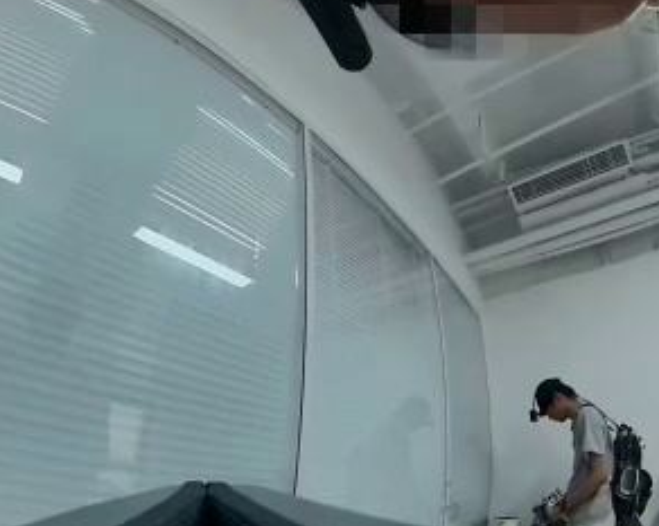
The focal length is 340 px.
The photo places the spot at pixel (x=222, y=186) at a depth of 768 mm.
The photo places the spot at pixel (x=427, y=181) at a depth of 2418 mm.
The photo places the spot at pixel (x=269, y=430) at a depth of 647 mm.
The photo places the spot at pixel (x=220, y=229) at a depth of 715 mm.
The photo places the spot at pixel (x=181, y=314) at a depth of 566 mm.
